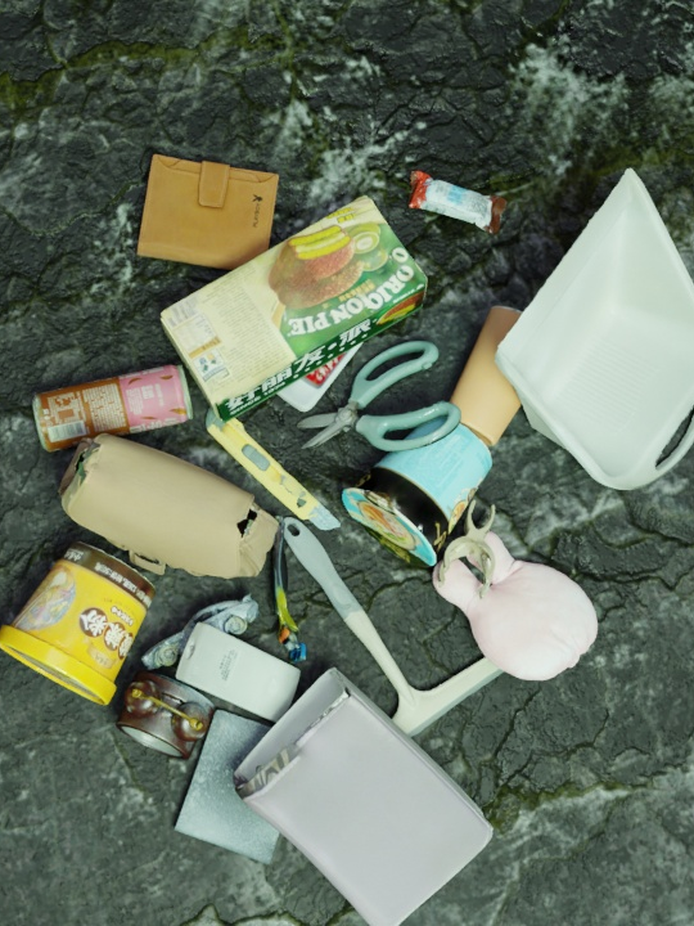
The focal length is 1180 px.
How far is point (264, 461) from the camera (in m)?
1.16
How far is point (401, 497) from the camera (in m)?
1.08
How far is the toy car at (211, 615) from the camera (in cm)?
111.4
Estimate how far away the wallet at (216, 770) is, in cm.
111.5
